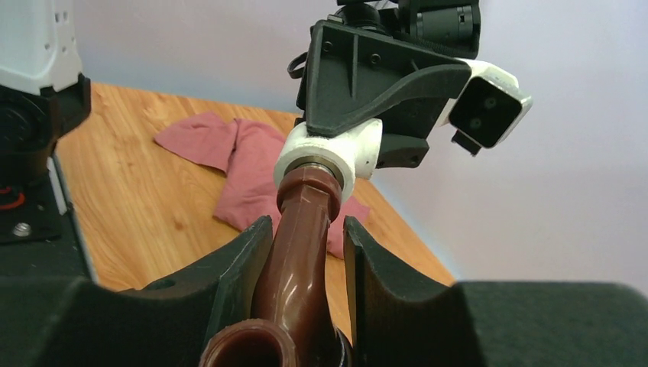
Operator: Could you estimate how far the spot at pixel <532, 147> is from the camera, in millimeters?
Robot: 706
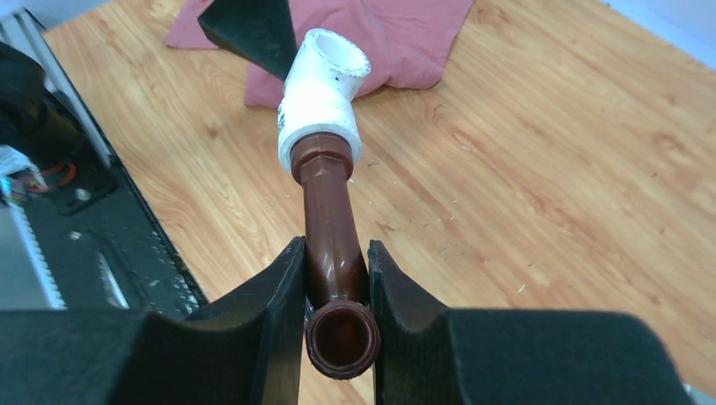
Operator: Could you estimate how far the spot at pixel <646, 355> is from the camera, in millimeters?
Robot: 31
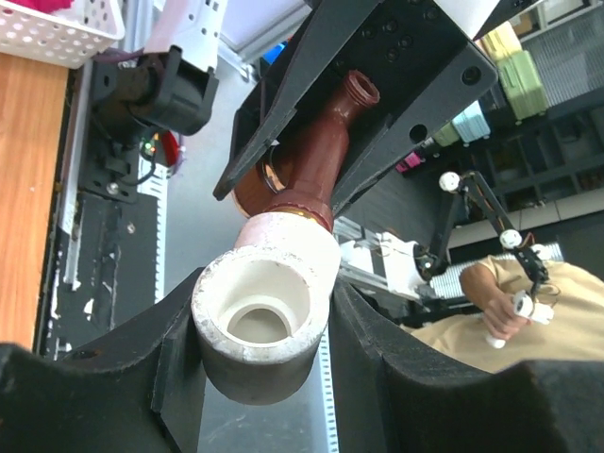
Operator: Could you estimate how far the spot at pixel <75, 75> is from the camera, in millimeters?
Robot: 468
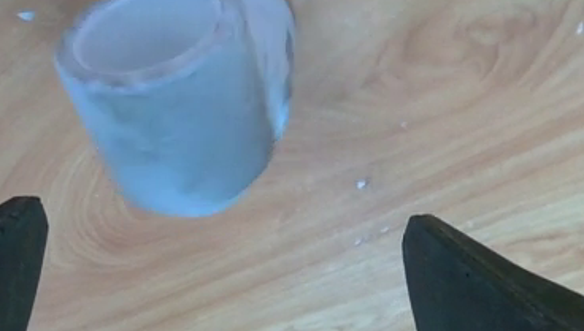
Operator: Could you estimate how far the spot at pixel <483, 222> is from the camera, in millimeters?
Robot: 212
